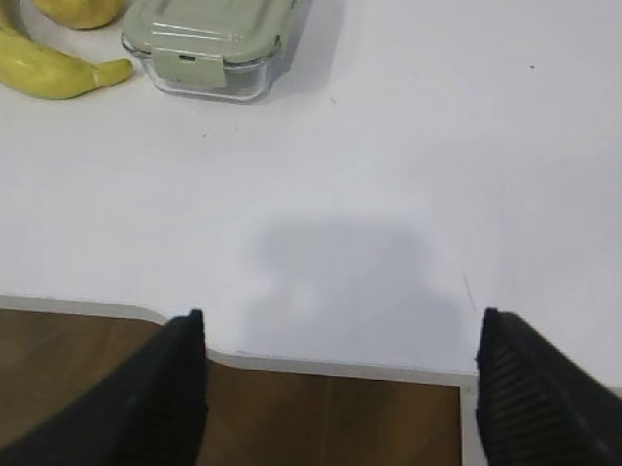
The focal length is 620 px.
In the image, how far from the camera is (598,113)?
42.9 centimetres

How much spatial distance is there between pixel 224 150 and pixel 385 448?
3.033 feet

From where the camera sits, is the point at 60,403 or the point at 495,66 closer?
the point at 495,66

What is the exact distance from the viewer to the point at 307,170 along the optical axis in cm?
40.5

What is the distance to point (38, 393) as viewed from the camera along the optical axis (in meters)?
1.248

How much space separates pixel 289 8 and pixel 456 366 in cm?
25.6

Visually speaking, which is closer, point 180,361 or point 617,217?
point 180,361

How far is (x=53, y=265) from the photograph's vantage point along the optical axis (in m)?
0.369

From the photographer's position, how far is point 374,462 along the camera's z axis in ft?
3.854

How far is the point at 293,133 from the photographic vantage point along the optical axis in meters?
0.424

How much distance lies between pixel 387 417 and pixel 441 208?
91.8cm

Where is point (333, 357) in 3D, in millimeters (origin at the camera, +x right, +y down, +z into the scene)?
(12, 66, 331)

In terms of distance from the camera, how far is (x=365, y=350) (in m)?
0.333

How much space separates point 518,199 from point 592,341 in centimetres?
10.0

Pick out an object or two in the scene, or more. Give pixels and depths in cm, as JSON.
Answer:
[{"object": "lunch box", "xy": [218, 14], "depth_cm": 40.4}, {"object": "banana", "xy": [20, 39], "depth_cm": 43.2}]

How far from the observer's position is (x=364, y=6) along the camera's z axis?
50.4 cm

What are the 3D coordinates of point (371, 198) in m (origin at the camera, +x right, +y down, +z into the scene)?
(0.038, -0.022, 0.390)

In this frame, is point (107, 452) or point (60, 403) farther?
point (60, 403)
